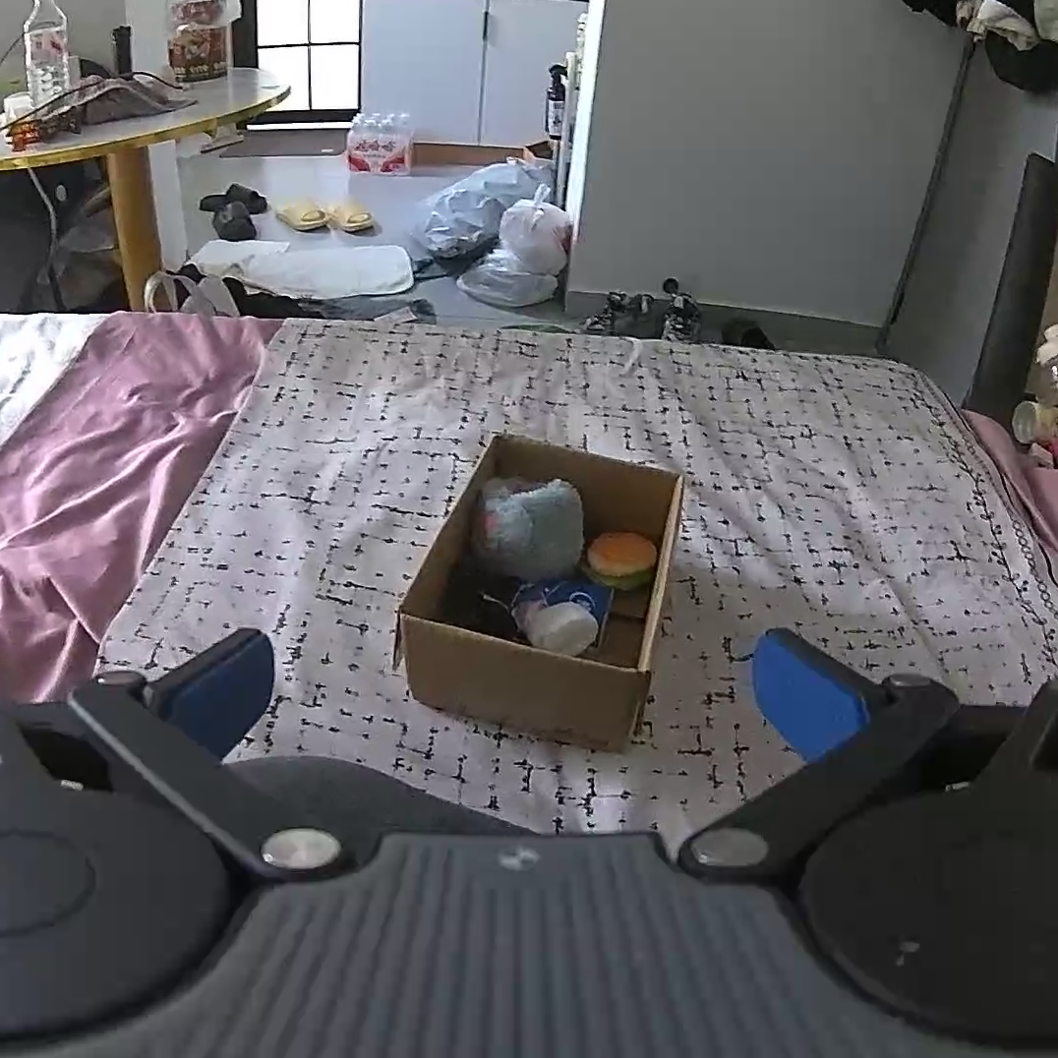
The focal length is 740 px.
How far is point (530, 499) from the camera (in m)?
0.506
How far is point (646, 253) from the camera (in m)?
1.711
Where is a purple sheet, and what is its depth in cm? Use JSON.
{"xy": [65, 493], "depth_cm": 60.0}
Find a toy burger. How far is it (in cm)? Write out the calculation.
Location: (622, 558)
Endpoints: (586, 551), (655, 568)
Apparent span = sqrt((655 - 586)^2 + (568 - 551)^2) = 71 px
Real span ≈ 5.3 cm
Depth = focal length * real span / apparent span = 740 * 5.3 / 71 = 55.2 cm
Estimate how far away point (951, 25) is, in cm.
119.2
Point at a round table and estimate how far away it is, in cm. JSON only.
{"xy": [179, 117], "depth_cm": 80.5}
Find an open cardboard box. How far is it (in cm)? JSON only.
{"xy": [527, 684], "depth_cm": 41.1}
